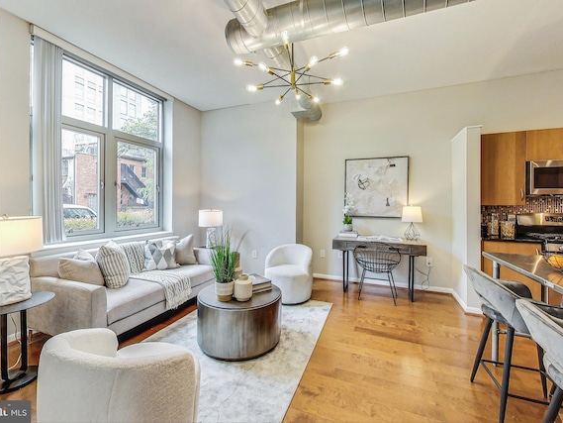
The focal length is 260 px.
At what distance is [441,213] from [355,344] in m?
2.58

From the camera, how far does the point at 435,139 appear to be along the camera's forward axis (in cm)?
401

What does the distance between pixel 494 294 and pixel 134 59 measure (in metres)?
4.24

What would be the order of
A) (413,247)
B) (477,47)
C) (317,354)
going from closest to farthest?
(317,354) < (477,47) < (413,247)

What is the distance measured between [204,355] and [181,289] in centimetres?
94

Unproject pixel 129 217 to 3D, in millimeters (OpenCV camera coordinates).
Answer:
(-2270, 89, 3876)

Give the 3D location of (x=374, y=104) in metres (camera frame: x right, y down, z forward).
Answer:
(1.52, -1.75, 4.31)

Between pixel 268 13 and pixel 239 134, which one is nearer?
pixel 268 13

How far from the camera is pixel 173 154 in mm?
4408

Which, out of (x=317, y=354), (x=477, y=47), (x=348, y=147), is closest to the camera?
(x=317, y=354)

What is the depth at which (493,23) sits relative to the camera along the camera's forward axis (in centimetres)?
253

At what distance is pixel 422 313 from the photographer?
3.26 m

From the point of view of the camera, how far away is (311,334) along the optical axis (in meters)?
2.69

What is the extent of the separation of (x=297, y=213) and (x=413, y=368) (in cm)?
271

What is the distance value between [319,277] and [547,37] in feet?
13.5

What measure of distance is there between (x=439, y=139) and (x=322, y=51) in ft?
7.60

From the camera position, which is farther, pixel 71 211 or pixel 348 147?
pixel 348 147

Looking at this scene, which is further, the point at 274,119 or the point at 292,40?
the point at 274,119

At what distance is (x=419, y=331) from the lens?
2.81 meters

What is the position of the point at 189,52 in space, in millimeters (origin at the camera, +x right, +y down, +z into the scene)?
(-1068, -1846, 3025)

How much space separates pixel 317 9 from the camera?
6.98ft

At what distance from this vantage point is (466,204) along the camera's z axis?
333 centimetres

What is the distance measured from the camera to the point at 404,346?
251cm
